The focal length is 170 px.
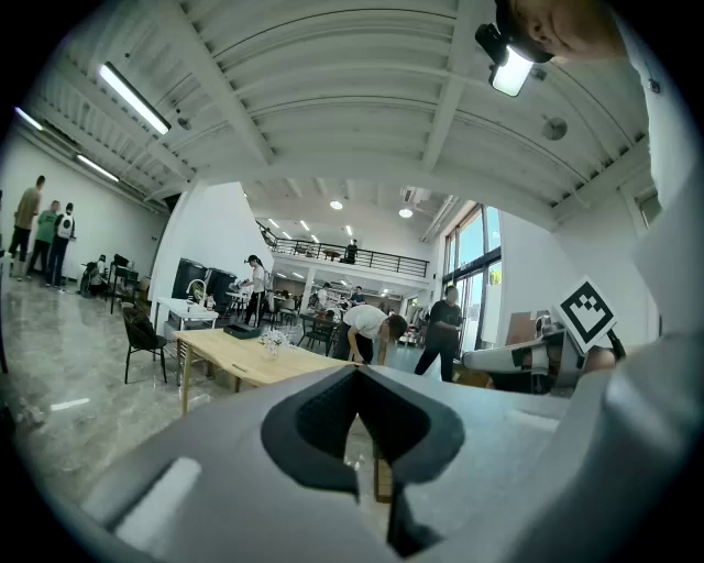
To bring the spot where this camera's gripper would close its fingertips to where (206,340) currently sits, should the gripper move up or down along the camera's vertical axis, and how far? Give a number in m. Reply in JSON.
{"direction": "down", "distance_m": 0.364}

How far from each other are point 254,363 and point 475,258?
490.6cm

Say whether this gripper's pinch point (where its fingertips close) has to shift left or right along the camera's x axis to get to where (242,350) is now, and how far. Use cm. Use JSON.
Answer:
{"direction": "left", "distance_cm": 80.7}

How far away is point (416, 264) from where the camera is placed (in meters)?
6.52

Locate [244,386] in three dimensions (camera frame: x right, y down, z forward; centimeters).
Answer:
(-120.2, 114.6, 146.6)

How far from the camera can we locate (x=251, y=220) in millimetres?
4263

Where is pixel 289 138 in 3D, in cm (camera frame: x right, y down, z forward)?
(-72.4, -165.4, 146.1)

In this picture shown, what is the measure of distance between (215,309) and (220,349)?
2.87 m

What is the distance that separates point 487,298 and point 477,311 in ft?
1.55

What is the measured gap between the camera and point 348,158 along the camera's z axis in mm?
1586

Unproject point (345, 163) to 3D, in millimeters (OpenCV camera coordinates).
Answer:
(-84, -1320, 1592)

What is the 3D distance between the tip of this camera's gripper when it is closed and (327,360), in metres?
1.34

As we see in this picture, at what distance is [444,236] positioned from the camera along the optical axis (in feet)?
19.64

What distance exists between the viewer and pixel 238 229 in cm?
373.6

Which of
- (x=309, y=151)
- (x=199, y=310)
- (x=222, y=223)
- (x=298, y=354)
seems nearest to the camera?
(x=298, y=354)

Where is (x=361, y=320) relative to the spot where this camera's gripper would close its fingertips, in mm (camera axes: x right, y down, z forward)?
(68, 316, 1498)

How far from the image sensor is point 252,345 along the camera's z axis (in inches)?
45.86

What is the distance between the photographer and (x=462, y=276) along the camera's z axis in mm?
4405

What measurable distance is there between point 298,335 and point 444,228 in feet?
19.55

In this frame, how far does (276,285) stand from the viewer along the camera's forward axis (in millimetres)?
6951

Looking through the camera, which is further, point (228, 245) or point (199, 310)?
point (228, 245)

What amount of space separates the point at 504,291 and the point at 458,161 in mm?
2295

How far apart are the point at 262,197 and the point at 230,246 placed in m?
5.58

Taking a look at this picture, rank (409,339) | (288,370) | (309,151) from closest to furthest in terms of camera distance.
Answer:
1. (288,370)
2. (309,151)
3. (409,339)

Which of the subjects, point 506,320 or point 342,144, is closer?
point 342,144

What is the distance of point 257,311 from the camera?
2.93 metres
